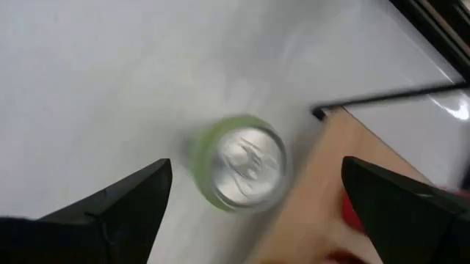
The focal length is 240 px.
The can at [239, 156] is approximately 6.5 centimetres in width.
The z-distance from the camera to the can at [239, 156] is 15.0 centimetres.
